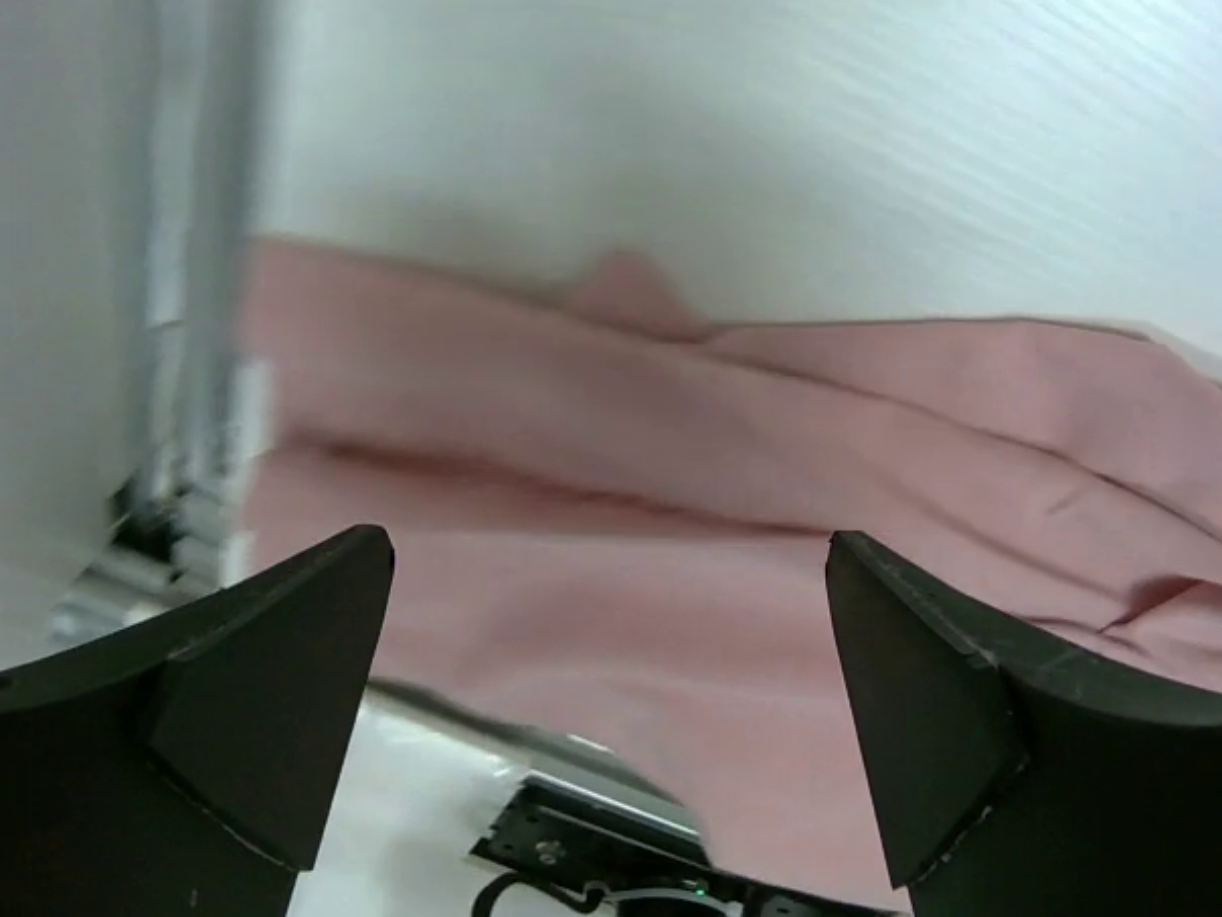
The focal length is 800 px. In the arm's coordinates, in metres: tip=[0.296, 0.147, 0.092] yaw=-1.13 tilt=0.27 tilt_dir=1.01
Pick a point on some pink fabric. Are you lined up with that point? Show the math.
Pink fabric: pixel (609, 480)
Where the gripper would land: (660, 339)
Gap right in the picture ≈ -0.016 m
Gap up in the picture ≈ -0.052 m
Picture right, in the arm's axes = (cos(yaw), sin(yaw)) = (cos(-1.13), sin(-1.13)) = (0.427, -0.904)
Picture up, in the arm's axes = (-sin(yaw), cos(yaw)) = (0.904, 0.427)
Move = gap right * picture right + gap up * picture up = -0.016 * (0.427, -0.904) + (-0.052) * (0.904, 0.427) = (-0.054, -0.008) m
Target = tip + move = (0.296, 0.147) + (-0.054, -0.008) = (0.242, 0.139) m
Distance to move = sqrt((-0.054)^2 + (-0.008)^2) = 0.055 m
Lined up (within 0.02 m)? 0.055 >= 0.02, so no
